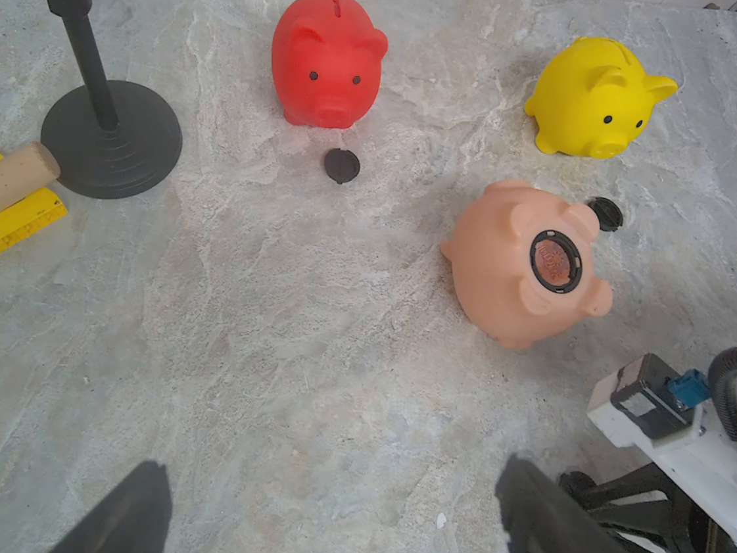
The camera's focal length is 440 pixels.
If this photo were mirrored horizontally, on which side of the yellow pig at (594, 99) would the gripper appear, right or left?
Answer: right
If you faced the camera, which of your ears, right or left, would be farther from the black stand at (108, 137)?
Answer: left
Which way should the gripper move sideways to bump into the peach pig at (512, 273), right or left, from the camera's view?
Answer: right
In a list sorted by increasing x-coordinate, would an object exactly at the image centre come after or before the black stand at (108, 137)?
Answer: after
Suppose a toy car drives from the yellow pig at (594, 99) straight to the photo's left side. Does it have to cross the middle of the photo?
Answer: yes
